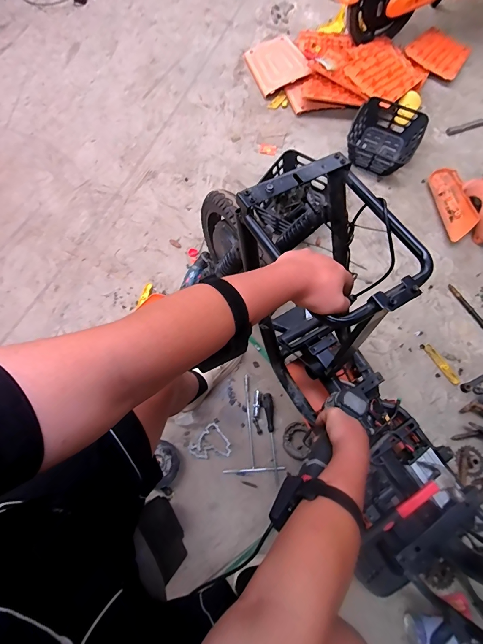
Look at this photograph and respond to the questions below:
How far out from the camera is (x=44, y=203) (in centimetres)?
131.0

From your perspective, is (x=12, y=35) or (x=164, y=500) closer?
(x=164, y=500)

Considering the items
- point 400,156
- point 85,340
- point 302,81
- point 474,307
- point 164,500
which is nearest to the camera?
point 85,340

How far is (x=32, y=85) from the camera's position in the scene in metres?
1.56

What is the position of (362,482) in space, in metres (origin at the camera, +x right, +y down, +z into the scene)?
(0.164, 0.218, 0.420)

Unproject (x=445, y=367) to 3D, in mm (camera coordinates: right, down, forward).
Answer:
(716, 159, 1087)

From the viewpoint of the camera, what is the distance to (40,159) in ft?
4.57

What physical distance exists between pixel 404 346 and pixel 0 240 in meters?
1.56

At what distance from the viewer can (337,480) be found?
40.1 cm

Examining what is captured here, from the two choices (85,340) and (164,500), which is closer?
(85,340)

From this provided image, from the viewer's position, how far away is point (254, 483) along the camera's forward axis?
0.94m

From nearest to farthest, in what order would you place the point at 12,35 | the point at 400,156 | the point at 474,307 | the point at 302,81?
the point at 474,307 → the point at 400,156 → the point at 302,81 → the point at 12,35

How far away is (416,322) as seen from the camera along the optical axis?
114.4 centimetres

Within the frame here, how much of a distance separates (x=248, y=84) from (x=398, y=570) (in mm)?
2055

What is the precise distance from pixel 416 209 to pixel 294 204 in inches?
41.88

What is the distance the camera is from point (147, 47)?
173.7cm

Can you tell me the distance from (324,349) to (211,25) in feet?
7.00

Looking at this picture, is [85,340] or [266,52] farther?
[266,52]

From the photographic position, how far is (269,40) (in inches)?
69.19

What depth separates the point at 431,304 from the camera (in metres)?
1.17

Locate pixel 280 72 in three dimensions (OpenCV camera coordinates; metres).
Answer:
(0.202, -1.291, 1.605)

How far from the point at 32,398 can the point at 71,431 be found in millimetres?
36

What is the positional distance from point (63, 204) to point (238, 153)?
2.655 feet
